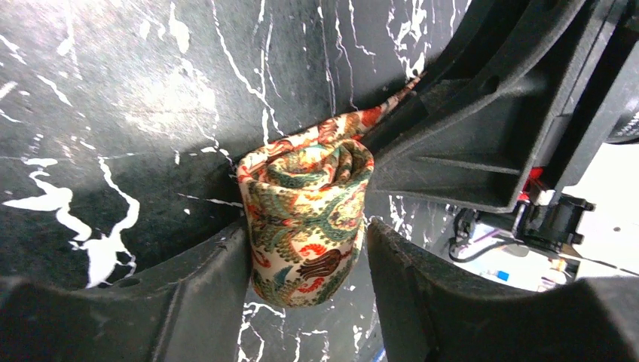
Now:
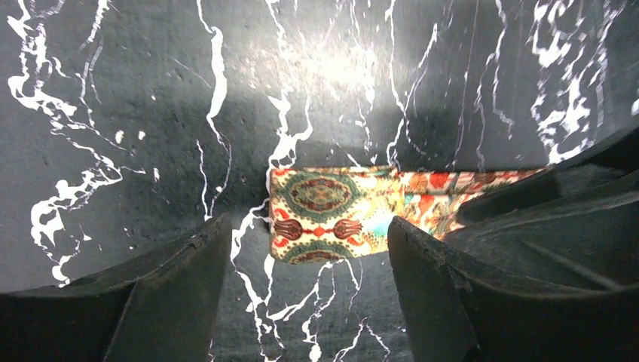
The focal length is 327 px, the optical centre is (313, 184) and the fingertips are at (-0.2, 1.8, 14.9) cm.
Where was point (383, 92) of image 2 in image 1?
[226, 83]
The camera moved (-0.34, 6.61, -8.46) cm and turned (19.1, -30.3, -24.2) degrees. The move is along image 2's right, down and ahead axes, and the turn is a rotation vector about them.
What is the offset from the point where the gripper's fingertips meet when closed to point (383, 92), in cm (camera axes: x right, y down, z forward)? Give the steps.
Match in image 1: (226, 83)
Lens distortion: small
With the camera's turn undone = (226, 83) rotated by (-19.1, 30.3, 24.2) degrees = (425, 204)
Parallax in y = 204 - 92 = 112 px
Pixels from centre = 204 - 184 = 20 px
Depth = (focal length * move down - pixels from centre * move ahead) / parallax = (327 * 6.61 - 20 * (-8.46)) / 112 = (2161.47 - (-169.2)) / 112 = 2330.67 / 112 = 20.8 cm
Right of the camera = (x - centre x) * depth / focal length = (383 - 313) * 20.8 / 327 = 4.5 cm
Down from the camera = (y - centre y) * depth / focal length = (92 - 184) * 20.8 / 327 = -5.9 cm
Offset = (right, down, depth) - fingertips = (4.5, -5.9, 20.8) - (-0.2, 1.8, 14.9) = (4.7, -7.7, 5.9) cm
Would closing now pinch that exact spot? no
